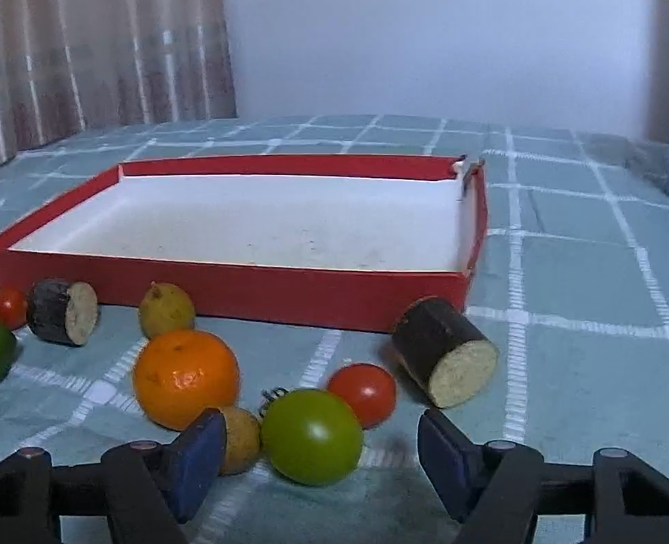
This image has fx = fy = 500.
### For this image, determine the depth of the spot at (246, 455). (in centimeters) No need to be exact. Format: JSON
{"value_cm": 16}

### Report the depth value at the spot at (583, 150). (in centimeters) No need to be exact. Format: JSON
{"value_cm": 54}

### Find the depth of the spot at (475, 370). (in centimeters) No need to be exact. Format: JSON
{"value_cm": 20}

